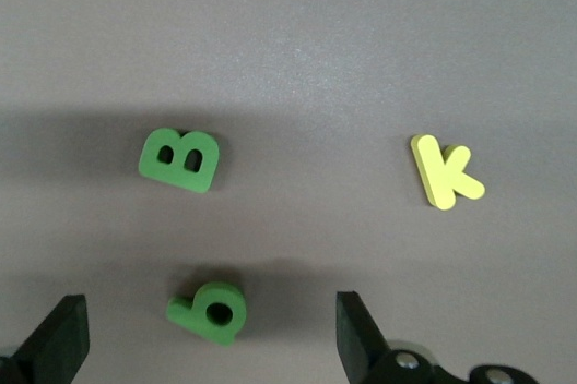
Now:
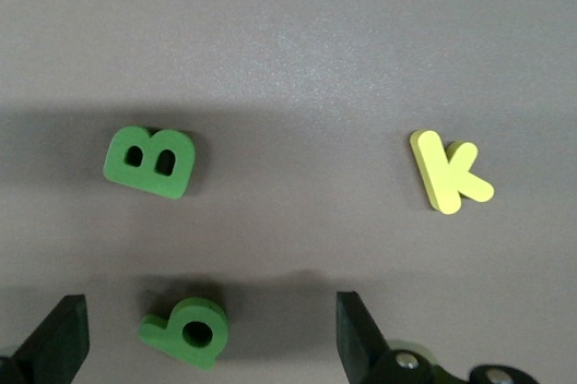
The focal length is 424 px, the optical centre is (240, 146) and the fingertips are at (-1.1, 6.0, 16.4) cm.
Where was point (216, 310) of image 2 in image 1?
[236, 293]
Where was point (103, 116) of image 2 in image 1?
[136, 118]
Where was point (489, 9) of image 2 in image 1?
[482, 27]
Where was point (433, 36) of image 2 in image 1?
[432, 51]
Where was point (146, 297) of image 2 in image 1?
[174, 280]
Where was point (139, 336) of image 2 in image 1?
[166, 315]
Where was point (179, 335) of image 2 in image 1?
[203, 315]
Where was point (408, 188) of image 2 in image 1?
[408, 186]
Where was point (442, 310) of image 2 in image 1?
[438, 297]
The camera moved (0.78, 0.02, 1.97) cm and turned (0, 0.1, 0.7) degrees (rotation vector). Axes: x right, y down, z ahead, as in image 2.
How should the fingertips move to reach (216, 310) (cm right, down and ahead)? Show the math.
Same point in image 1: (236, 293)
Lens distortion: small
Without the rotation = (236, 293) rotated by (0, -0.1, -0.7) degrees = (237, 293)
Shift in x = 237 - 216 = 21 px
Pixels from centre = 237 - 240 = -3 px
Depth = (focal length × move right - pixels from centre × move ahead) / shift = (424 × 0.78 - (-3) × 1.97) / 21 = (330.72 - (-5.91)) / 21 = 336.63 / 21 = 16.0 cm
Right of the camera = (x - centre x) × depth / focal length = (216 - 240) × 16.0 / 424 = -0.9 cm
Down from the camera = (y - centre y) × depth / focal length = (310 - 146) × 16.0 / 424 = 6.2 cm
From the fingertips = (right, down, depth) - fingertips = (-0.9, 6.2, 16.0) - (-1.1, 6.0, 16.4) = (0.2, 0.2, -0.4) cm
Between the fingers? yes
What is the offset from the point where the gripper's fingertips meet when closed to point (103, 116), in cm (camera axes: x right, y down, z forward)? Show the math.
Same point in image 1: (136, 118)
Lens distortion: small
Without the rotation = (136, 118) rotated by (0, -0.1, -0.7) degrees = (135, 119)
Shift in x = 135 - 103 = 32 px
Pixels from centre = 135 - 240 = -105 px
Depth = (focal length × move right - pixels from centre × move ahead) / shift = (424 × 0.78 - (-105) × 1.97) / 32 = (330.72 - (-206.85)) / 32 = 537.57 / 32 = 16.8 cm
Right of the camera = (x - centre x) × depth / focal length = (103 - 240) × 16.8 / 424 = -5.4 cm
Down from the camera = (y - centre y) × depth / focal length = (116 - 146) × 16.8 / 424 = -1.2 cm
From the fingertips = (right, down, depth) - fingertips = (-5.4, -1.2, 16.8) - (-1.1, 6.0, 16.4) = (-4.3, -7.2, 0.4) cm
Between the fingers? no
